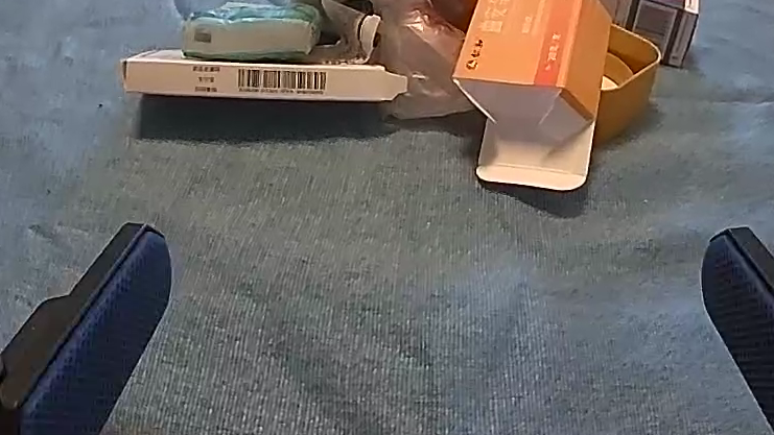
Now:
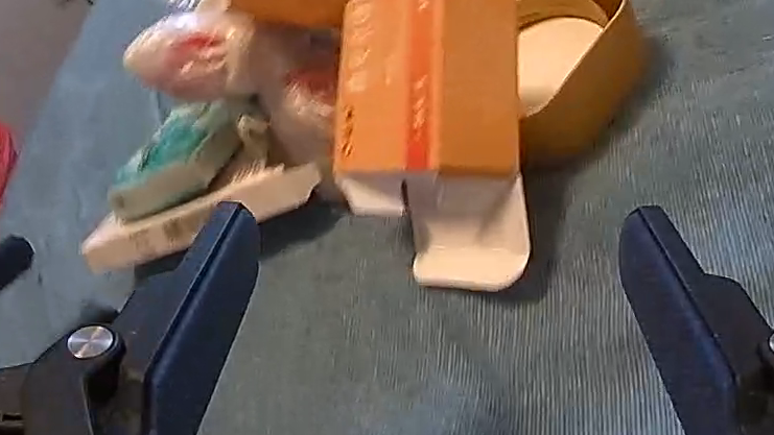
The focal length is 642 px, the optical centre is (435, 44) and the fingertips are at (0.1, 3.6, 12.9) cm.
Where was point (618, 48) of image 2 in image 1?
[639, 91]
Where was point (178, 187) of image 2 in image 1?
[275, 46]
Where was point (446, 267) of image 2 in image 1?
[509, 174]
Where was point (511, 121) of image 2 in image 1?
[597, 90]
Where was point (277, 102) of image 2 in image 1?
[398, 19]
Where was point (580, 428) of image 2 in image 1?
[619, 296]
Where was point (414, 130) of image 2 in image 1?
[546, 63]
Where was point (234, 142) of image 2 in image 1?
[323, 37]
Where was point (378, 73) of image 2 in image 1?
[515, 24]
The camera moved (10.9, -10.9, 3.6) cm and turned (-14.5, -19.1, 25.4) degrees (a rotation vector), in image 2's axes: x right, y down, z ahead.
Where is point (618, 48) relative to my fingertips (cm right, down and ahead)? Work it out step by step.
Same point in image 1: (639, 91)
Lens distortion: small
Without the rotation = (639, 91) rotated by (14.5, 19.1, -25.4) degrees = (881, -245)
Parallax in y = -245 - 48 = -293 px
Pixels from centre = -245 - 44 = -289 px
Depth = (focal length * move down - pixels from centre * move ahead) / parallax = (642 * (-10.9) - (-289) * 3.6) / (-293) = (-6997.8 - (-1040.4)) / (-293) = -5957.4 / (-293) = 20.3 cm
Right of the camera ≈ 6.0 cm
Down from the camera ≈ 0.1 cm
Offset = (right, down, depth) - fingertips = (6.0, 0.1, 20.3) - (0.1, 3.6, 12.9) = (5.9, -3.5, 7.4) cm
Between the fingers? no
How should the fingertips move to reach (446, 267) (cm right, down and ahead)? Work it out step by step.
Same point in image 1: (509, 174)
Lens distortion: small
Without the rotation = (509, 174) rotated by (14.5, 19.1, -25.4) degrees = (753, -80)
Parallax in y = -80 - 267 = -347 px
Pixels from centre = -80 - 44 = -124 px
Depth = (focal length * move down - pixels from centre * move ahead) / parallax = (642 * (-10.9) - (-124) * 3.6) / (-347) = (-6997.8 - (-446.4)) / (-347) = -6551.4 / (-347) = 18.9 cm
Right of the camera ≈ 0.3 cm
Down from the camera ≈ 6.9 cm
Offset = (right, down, depth) - fingertips = (0.3, 6.9, 18.9) - (0.1, 3.6, 12.9) = (0.2, 3.3, 6.0) cm
Between the fingers? no
